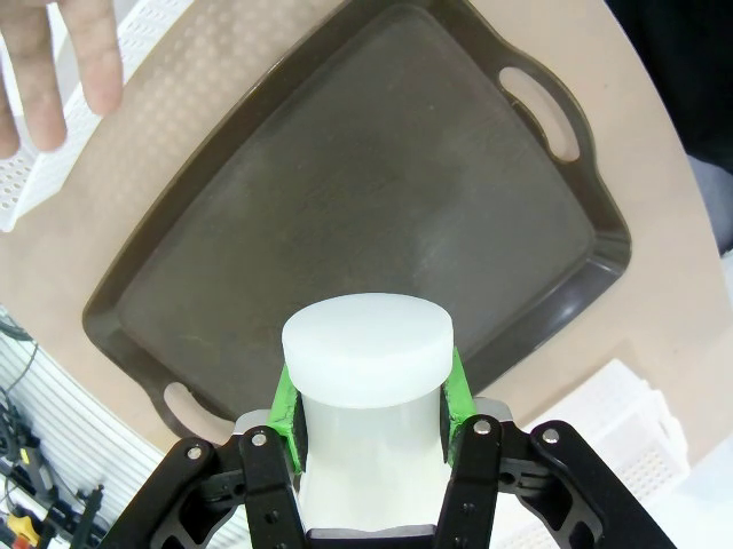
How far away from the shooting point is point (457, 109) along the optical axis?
0.26 meters

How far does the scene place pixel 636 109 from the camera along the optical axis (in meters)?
0.26

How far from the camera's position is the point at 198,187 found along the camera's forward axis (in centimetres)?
27.4

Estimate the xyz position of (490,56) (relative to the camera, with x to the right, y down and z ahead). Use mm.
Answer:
(80, -150, 236)

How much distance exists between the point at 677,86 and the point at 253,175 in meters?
0.38

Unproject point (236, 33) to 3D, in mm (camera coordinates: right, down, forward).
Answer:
(-90, -172, 238)

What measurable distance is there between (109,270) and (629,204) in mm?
425

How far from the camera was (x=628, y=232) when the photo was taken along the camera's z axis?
0.28 m

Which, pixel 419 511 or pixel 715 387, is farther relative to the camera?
pixel 715 387

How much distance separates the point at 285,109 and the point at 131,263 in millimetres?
168

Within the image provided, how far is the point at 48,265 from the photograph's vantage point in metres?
0.30

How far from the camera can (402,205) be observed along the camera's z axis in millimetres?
292

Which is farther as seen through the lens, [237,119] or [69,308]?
[69,308]

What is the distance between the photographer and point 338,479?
0.12 metres

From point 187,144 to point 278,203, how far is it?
82 millimetres

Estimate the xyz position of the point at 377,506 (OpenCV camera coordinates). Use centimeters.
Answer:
(0.3, 7.4, 12.5)

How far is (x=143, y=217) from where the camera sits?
0.890 ft

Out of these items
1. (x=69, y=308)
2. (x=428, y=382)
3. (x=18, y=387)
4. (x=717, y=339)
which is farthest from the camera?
(x=18, y=387)

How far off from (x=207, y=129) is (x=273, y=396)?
234 millimetres

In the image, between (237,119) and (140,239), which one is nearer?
(237,119)

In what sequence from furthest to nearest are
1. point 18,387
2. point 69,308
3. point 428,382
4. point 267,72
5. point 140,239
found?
point 18,387
point 69,308
point 140,239
point 267,72
point 428,382

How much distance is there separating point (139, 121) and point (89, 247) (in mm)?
117

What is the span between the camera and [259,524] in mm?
76
